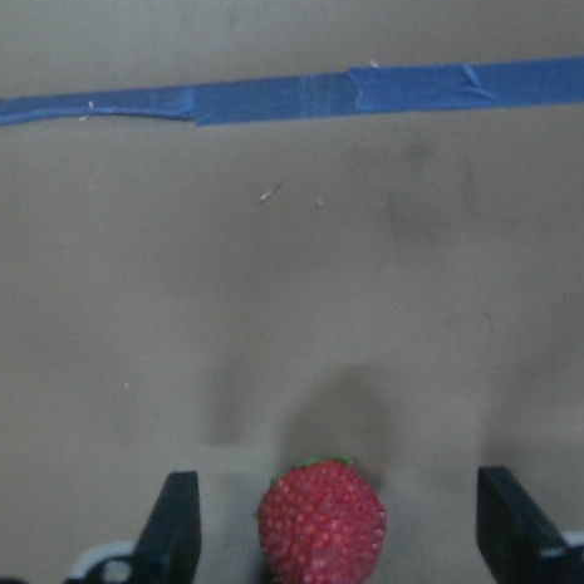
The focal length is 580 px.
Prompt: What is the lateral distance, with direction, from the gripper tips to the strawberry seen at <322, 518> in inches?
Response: Left by 0.2 inches

